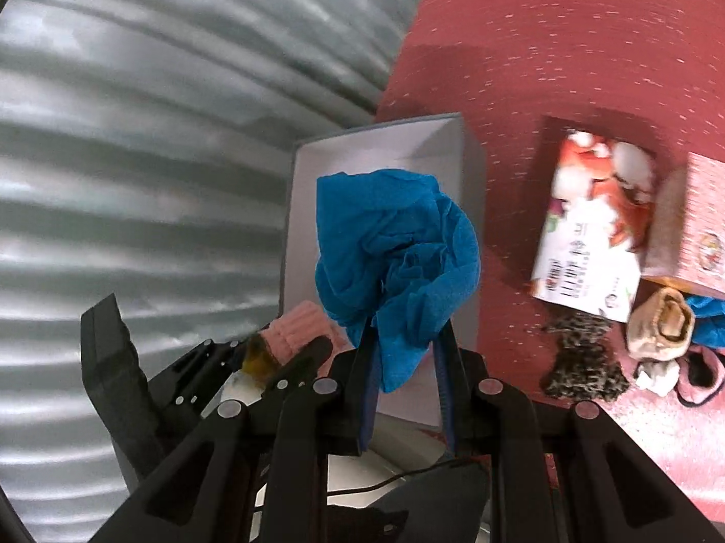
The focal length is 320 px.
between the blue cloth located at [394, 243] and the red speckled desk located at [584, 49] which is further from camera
The red speckled desk
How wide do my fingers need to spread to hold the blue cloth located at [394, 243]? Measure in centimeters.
6.2 cm
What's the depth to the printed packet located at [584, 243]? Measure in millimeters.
227 mm
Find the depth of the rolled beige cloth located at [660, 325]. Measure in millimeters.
192 mm
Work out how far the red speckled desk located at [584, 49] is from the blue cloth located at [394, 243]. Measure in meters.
0.361 m
